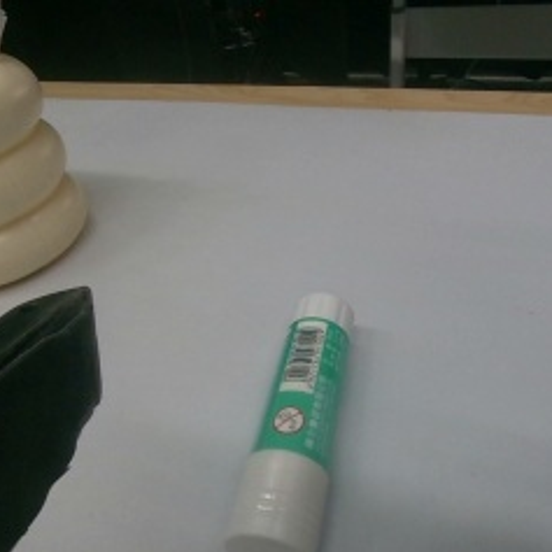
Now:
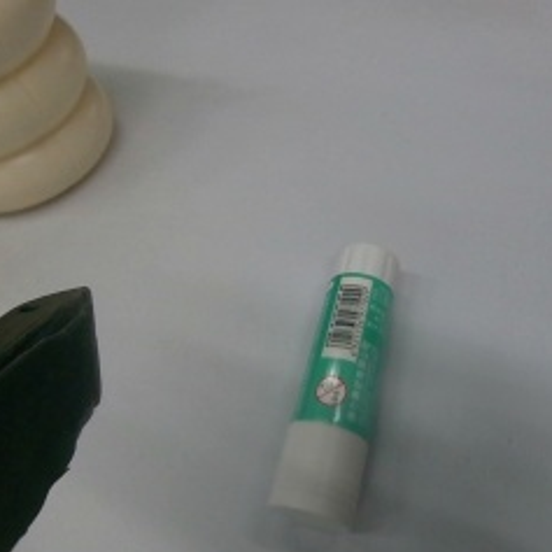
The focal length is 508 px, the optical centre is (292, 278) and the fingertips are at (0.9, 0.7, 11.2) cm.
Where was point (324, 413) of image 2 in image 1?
[282, 441]
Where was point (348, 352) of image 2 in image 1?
[305, 385]
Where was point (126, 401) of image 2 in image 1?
[95, 442]
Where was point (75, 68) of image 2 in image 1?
[55, 163]
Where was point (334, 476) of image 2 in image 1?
[295, 502]
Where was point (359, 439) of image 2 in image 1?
[318, 466]
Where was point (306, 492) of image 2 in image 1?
[266, 518]
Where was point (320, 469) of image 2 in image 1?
[280, 495]
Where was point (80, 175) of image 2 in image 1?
[50, 259]
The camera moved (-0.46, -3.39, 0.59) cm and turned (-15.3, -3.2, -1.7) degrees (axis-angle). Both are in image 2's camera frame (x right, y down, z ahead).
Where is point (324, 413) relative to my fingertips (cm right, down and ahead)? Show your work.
In image 1: (282, 441)
Lens distortion: small
With the camera's turn undone = (282, 441) rotated by (15.3, 3.2, 1.7) degrees = (308, 300)
Disparity in y = 300 - 413 = -113 px
Pixels from centre = 300 - 278 = 22 px
Depth = (focal length * move down - pixels from centre * move ahead) / disparity = (508 * (-3.39) - 22 * 0.59) / (-113) = (-1722.12 - 12.98) / (-113) = -1735.1 / (-113) = 15.4 cm
Right of the camera = (x - centre x) * depth / focal length = (324 - 292) * 15.4 / 508 = 1.0 cm
Down from the camera = (y - centre y) * depth / focal length = (413 - 278) * 15.4 / 508 = 4.1 cm
From the fingertips = (right, down, depth) - fingertips = (1.0, 4.1, 15.4) - (0.9, 0.7, 11.2) = (0.1, 3.4, 4.2) cm
Between the fingers? no
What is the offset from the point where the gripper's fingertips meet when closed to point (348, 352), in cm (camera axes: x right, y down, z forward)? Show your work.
In image 1: (305, 385)
Lens distortion: small
With the camera's turn undone = (305, 385) rotated by (15.3, 3.2, 1.7) degrees = (332, 249)
Disparity in y = 249 - 352 = -103 px
Pixels from centre = 249 - 278 = -29 px
Depth = (focal length * move down - pixels from centre * move ahead) / disparity = (508 * (-3.39) - (-29) * 0.59) / (-103) = (-1722.12 - (-17.11)) / (-103) = -1705.01 / (-103) = 16.6 cm
Right of the camera = (x - centre x) * depth / focal length = (348 - 292) * 16.6 / 508 = 1.8 cm
Down from the camera = (y - centre y) * depth / focal length = (352 - 278) * 16.6 / 508 = 2.4 cm
From the fingertips = (right, down, depth) - fingertips = (1.8, 2.4, 16.6) - (0.9, 0.7, 11.2) = (0.9, 1.7, 5.4) cm
Between the fingers? no
